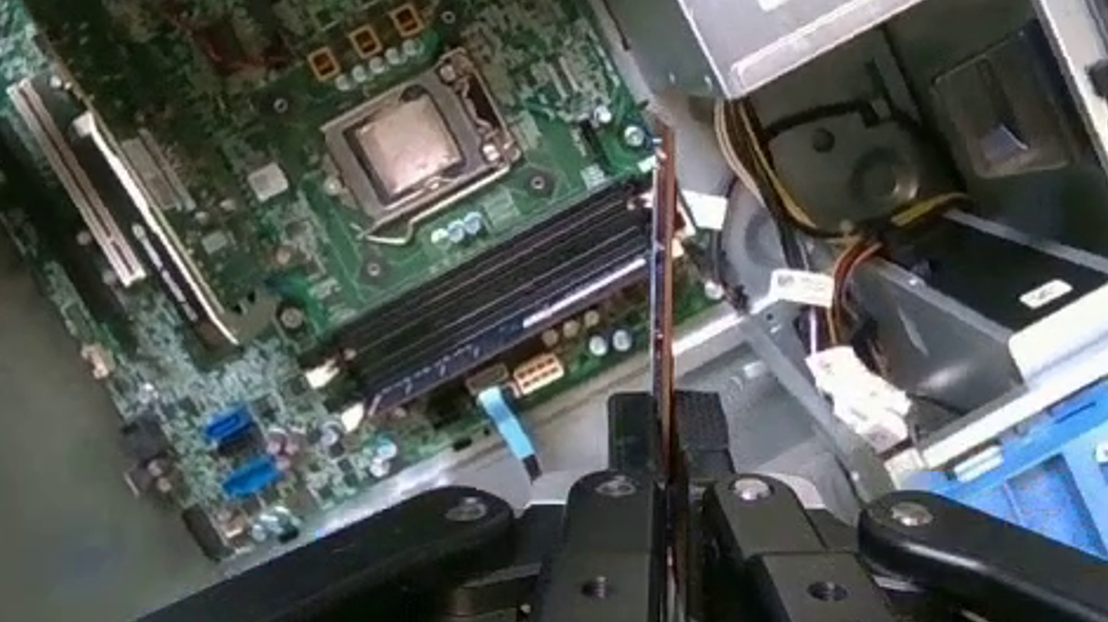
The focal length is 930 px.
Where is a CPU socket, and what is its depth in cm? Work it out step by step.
Position in the image: (430, 140)
Edges: (347, 184), (494, 103)
Apparent span = sqrt((494 - 347)^2 + (184 - 103)^2) = 168 px
True span: about 6.6 cm
Depth = focal length * true span / apparent span = 930 * 6.6 / 168 = 36.5 cm
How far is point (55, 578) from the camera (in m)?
0.30
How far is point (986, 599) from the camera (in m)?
0.10
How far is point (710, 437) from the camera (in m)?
0.15
